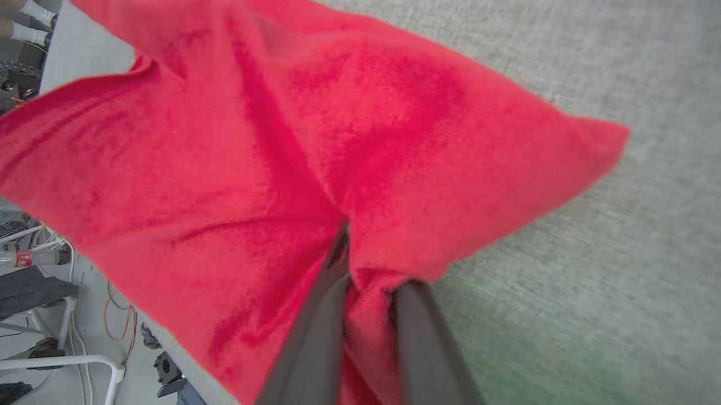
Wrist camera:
does pixel (486, 359) exceed 200 millimeters in distance from the camera
nope
What's the 3D distance pixel (486, 359) to pixel (668, 227)?
That's roughly 59 millimeters.
For the log: distance between pixel (637, 292) and pixel (80, 67)?
Around 376 millimeters.
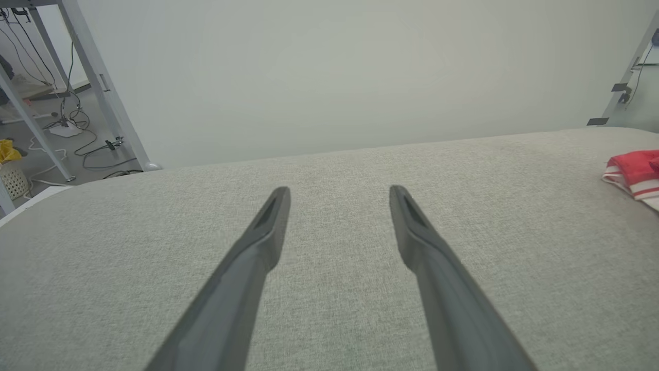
does pixel (490, 53) exceed 200 millimeters in distance from the camera
yep
What's the 3D distance pixel (89, 241) to pixel (152, 88)?
That's roughly 393 millimeters.
For the log: distance between pixel (90, 305) and pixel (541, 343)?
Around 315 millimeters.
